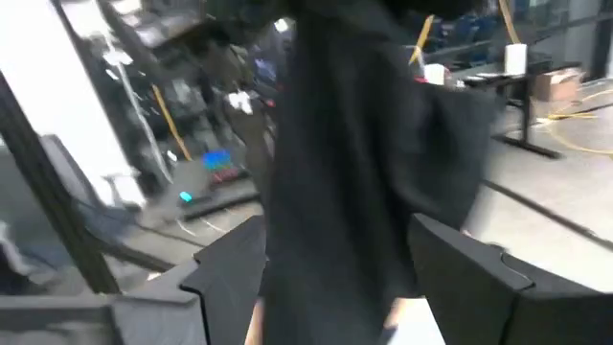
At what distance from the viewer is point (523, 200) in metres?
2.197

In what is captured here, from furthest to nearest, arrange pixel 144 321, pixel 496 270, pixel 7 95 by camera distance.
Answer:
1. pixel 7 95
2. pixel 496 270
3. pixel 144 321

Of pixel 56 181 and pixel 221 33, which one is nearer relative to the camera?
pixel 221 33

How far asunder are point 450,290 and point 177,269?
0.067 m

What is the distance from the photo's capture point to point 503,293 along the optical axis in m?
0.061

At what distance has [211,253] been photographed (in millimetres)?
75

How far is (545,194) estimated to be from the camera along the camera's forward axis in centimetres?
220.7

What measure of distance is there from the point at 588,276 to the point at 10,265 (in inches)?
123.26

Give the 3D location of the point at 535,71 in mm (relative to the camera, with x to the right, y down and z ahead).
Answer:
(1971, -892, 2689)

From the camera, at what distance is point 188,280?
0.203 feet

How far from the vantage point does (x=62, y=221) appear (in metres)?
0.530

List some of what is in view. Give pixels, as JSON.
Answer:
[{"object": "black cloth", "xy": [354, 163]}]

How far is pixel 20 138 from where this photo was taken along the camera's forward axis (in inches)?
18.08

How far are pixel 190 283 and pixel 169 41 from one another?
0.183 meters

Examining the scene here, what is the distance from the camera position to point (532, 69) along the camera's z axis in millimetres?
2675

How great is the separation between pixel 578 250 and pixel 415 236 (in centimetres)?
218.2

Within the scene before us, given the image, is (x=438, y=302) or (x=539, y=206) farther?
(x=539, y=206)

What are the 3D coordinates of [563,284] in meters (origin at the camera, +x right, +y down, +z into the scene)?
(0.049, 0.022, 0.060)
